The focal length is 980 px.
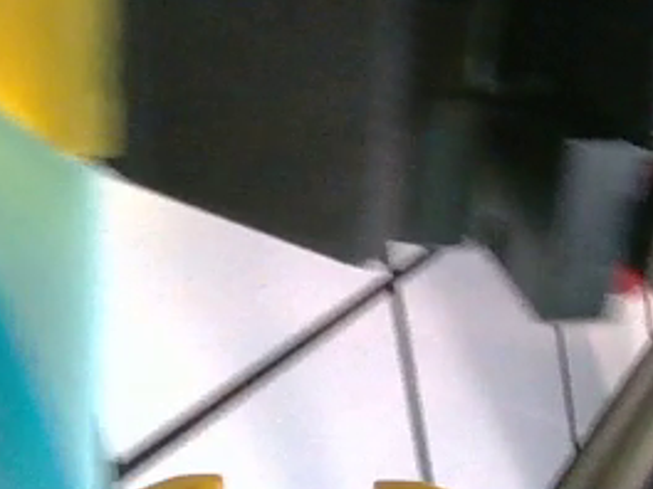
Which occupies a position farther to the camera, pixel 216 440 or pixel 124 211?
pixel 216 440

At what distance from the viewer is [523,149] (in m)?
0.116

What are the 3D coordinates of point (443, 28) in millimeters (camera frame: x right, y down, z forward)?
(13, -25, 111)

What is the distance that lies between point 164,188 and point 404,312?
5.85 inches

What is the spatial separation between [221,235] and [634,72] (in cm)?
10.5

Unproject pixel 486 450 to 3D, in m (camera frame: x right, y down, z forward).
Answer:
(0.046, 0.059, 0.292)

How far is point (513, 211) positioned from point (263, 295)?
9.1 centimetres

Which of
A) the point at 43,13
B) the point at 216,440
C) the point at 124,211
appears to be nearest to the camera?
the point at 43,13

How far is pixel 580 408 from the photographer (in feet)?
1.169

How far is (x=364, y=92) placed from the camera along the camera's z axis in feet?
0.351

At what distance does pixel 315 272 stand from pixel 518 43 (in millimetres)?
110

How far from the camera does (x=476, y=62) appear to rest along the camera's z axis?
11.3 cm

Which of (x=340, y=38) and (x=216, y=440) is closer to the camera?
(x=340, y=38)

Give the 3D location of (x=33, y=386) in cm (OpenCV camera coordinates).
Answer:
(-4.6, 2.2, 15.3)

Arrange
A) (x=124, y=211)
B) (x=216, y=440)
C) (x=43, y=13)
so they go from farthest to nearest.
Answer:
(x=216, y=440) → (x=124, y=211) → (x=43, y=13)

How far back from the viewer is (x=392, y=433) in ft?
0.807

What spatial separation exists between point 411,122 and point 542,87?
16 mm

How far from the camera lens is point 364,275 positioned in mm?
235

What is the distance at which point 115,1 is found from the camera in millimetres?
100

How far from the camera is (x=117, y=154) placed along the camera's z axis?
0.107m

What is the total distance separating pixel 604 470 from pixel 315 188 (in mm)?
297

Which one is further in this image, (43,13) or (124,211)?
(124,211)

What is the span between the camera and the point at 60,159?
0.512 feet
